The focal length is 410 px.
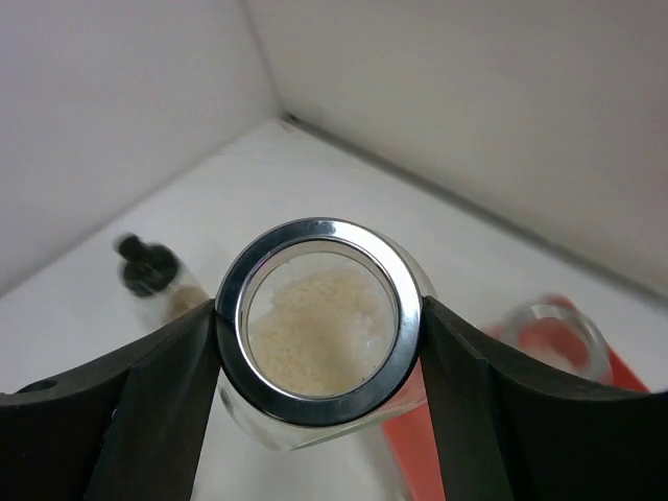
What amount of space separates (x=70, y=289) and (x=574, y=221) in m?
0.64

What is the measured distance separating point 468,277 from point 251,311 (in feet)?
1.15

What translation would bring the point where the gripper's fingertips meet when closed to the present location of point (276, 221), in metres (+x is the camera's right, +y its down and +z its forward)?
(-0.076, -0.062, 0.409)

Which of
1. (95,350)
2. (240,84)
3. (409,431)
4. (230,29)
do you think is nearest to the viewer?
(409,431)

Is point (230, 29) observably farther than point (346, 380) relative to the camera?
Yes

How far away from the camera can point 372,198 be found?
1.791ft

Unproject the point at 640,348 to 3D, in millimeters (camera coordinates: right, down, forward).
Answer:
(271, 84, 363)

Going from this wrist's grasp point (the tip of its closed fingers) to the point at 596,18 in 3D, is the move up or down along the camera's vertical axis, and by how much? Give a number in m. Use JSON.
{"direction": "up", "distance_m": 0.194}

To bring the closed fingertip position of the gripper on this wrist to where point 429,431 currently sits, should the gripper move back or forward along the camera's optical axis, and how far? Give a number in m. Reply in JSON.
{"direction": "forward", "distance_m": 0.206}

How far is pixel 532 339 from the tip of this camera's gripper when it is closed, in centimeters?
20.2

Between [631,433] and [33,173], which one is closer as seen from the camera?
[631,433]

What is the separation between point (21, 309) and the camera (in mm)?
559

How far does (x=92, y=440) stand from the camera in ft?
0.22

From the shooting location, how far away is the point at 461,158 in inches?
19.84

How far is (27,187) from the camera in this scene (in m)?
0.57

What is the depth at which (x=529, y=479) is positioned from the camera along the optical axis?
0.07 meters

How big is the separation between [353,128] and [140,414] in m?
0.60

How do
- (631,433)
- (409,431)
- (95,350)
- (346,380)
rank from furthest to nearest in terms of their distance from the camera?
(95,350) → (409,431) → (346,380) → (631,433)

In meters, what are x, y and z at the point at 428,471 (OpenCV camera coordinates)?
(0.076, 0.179, 0.336)

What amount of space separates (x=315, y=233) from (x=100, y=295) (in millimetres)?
509

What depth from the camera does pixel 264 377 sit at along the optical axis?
12.4 centimetres

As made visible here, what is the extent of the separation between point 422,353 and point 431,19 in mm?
383

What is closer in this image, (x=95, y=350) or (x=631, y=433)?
(x=631, y=433)

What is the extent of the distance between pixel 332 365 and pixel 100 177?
2.071ft

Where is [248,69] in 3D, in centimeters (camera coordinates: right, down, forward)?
(-14.8, -31.4, 69.9)

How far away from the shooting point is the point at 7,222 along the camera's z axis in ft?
1.89

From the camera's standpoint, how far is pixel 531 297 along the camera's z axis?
1.359 ft
